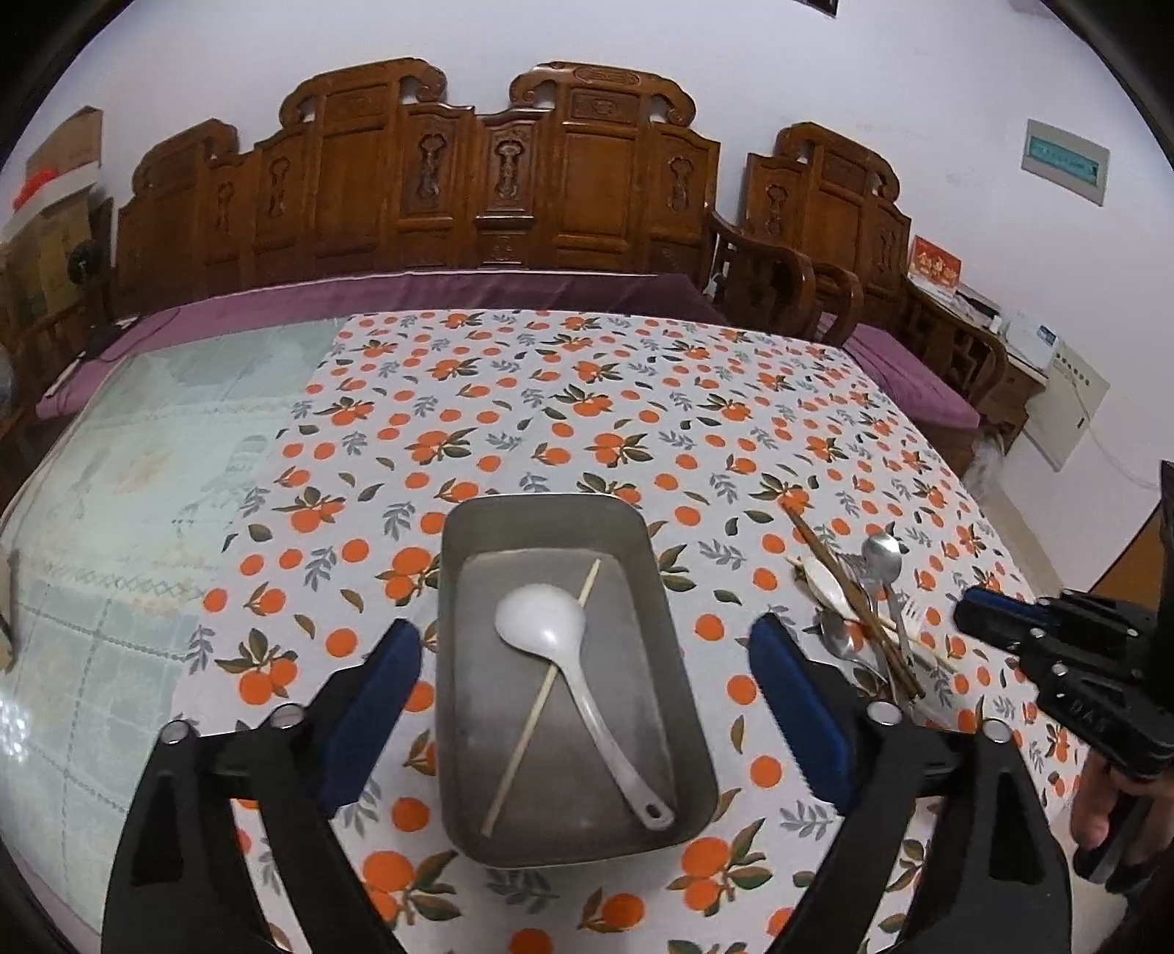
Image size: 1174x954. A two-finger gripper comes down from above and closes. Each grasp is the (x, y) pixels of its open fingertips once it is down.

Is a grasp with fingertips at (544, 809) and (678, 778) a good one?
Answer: No

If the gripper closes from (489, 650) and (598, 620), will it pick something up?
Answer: Yes

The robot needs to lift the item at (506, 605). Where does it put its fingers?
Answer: [[525, 682], [590, 596]]

